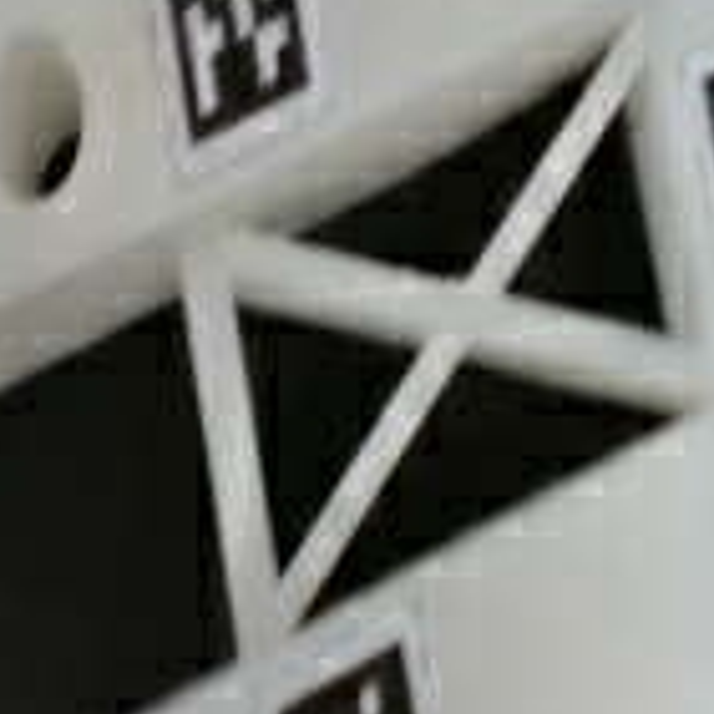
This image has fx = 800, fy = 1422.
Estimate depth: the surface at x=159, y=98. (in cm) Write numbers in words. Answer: Thirteen centimetres
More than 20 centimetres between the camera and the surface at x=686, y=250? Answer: Nope
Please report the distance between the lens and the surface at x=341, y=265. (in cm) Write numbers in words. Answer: Thirteen centimetres
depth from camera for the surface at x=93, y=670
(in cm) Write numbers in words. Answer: Fourteen centimetres
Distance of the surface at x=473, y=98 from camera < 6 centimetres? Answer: Nope
